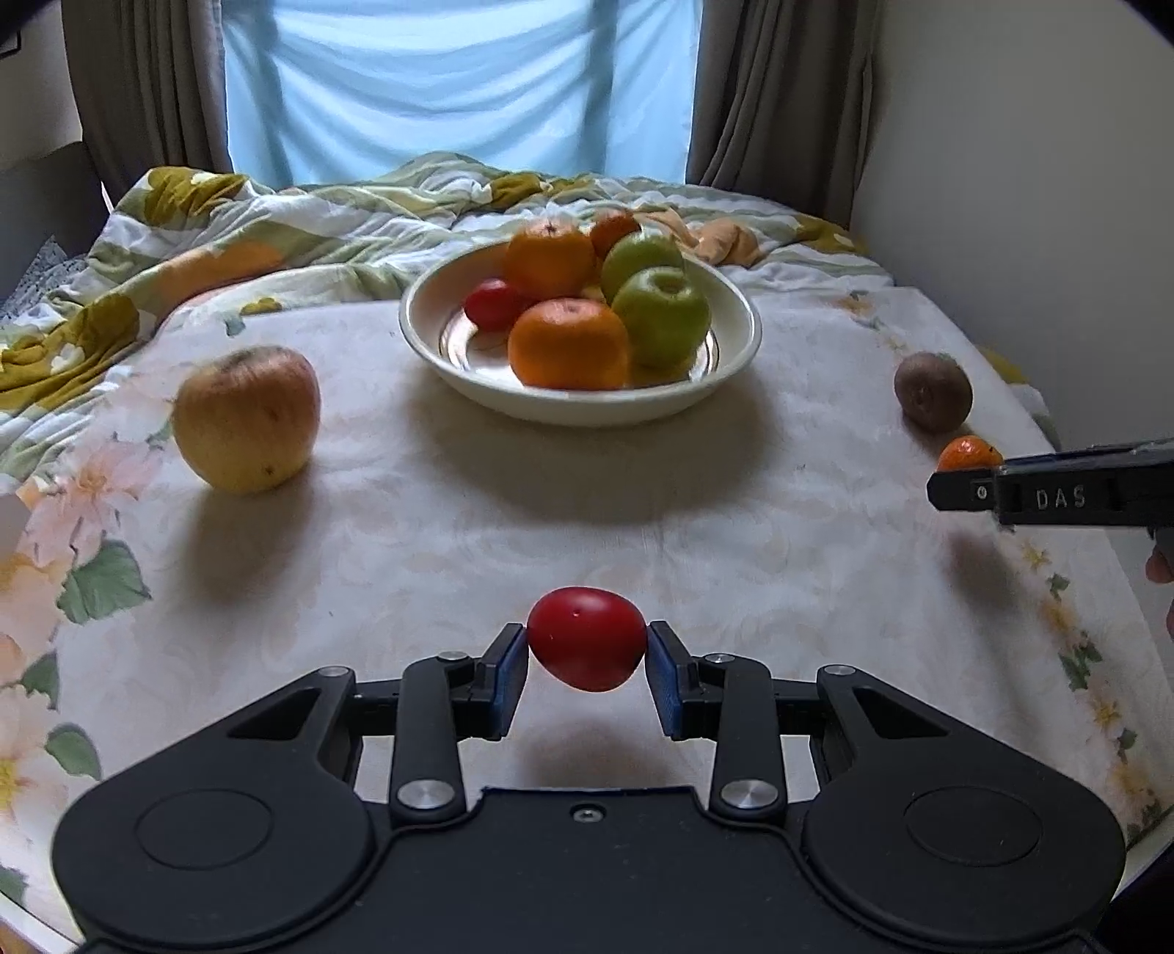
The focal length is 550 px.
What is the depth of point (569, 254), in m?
0.30
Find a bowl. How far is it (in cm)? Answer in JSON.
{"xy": [544, 405], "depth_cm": 22.8}
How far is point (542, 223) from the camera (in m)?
0.31
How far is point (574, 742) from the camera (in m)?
0.17
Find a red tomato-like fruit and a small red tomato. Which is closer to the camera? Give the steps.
Red tomato-like fruit: at (588, 637), depth ≈ 13.7 cm
Small red tomato: at (495, 303), depth ≈ 29.0 cm
Comparison: 13.7 < 29.0
Closer: red tomato-like fruit
